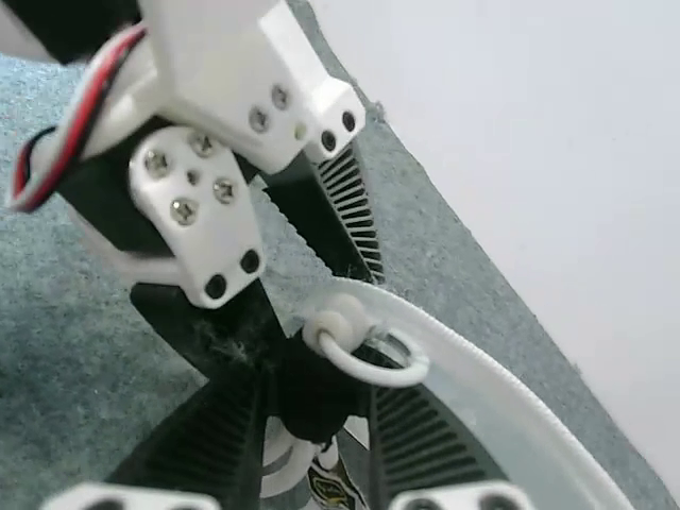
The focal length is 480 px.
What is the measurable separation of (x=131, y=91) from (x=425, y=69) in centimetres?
54.0

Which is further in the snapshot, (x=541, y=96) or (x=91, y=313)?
(x=541, y=96)

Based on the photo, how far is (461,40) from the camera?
0.54m

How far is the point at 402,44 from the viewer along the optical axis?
59.2 cm

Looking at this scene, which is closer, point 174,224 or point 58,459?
point 174,224

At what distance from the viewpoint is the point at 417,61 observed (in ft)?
1.90

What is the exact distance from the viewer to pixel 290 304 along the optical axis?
0.34m

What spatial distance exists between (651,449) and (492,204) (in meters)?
0.28

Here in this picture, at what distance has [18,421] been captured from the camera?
0.22m

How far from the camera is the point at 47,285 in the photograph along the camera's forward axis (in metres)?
0.27

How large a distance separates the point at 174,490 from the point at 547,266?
0.50m

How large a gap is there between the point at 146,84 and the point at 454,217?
45.9 centimetres

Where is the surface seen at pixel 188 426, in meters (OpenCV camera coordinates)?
(-0.031, 0.033, 0.092)

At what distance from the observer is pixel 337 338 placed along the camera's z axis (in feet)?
0.36

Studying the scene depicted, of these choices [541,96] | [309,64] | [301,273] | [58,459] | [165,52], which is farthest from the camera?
[541,96]

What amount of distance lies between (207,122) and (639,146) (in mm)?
457

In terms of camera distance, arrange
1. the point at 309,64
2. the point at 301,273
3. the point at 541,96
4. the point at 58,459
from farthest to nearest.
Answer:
the point at 541,96, the point at 301,273, the point at 58,459, the point at 309,64

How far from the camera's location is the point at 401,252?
1.435 ft

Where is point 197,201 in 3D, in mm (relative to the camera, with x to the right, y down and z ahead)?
(-31, -11, 98)

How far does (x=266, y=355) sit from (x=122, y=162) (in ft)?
0.19

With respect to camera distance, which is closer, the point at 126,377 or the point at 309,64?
the point at 309,64

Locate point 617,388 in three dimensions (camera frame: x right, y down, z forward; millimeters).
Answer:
(264, 131, 474)

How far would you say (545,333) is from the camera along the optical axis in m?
0.48
